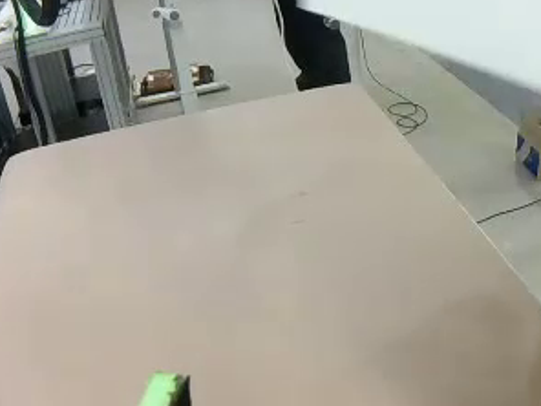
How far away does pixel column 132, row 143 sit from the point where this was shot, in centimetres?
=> 103.2
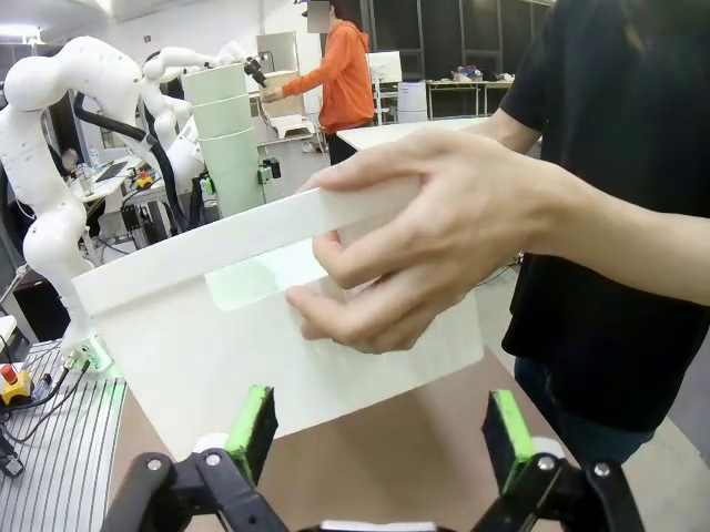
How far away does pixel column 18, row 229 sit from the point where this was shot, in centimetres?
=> 213.4
